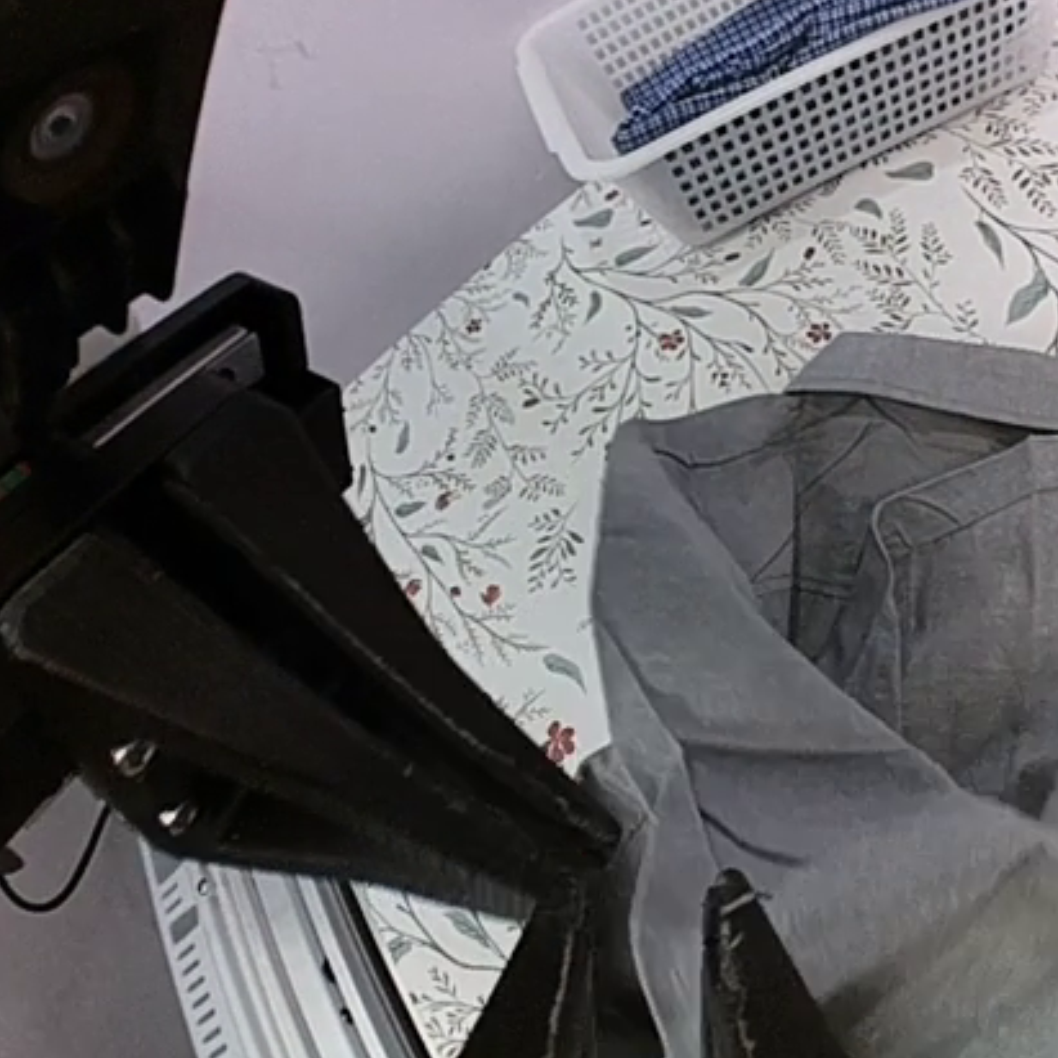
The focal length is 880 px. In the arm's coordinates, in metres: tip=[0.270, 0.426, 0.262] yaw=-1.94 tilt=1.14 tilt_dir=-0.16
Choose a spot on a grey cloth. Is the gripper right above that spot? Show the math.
Grey cloth: pixel (866, 570)
Going straight down, the gripper lands at: (925, 972)
Offset right in the picture ≈ 0.002 m
Offset up in the picture ≈ 0.159 m
Picture right, in the arm's axes = (cos(yaw), sin(yaw)) = (cos(-1.94), sin(-1.94)) = (-0.361, -0.933)
Picture up, in the arm's axes = (-sin(yaw), cos(yaw)) = (0.933, -0.361)
Move = offset right × picture right + offset up × picture up = 0.002 × (-0.361, -0.933) + 0.159 × (0.933, -0.361) = (0.148, -0.059) m
Goal = tip + move = (0.270, 0.426) + (0.148, -0.059) = (0.418, 0.367) m
Length of the move = √(0.148² + (-0.059)²) = 0.159 m
Lined up (within 0.02 m)? 0.159 ≥ 0.02, so no
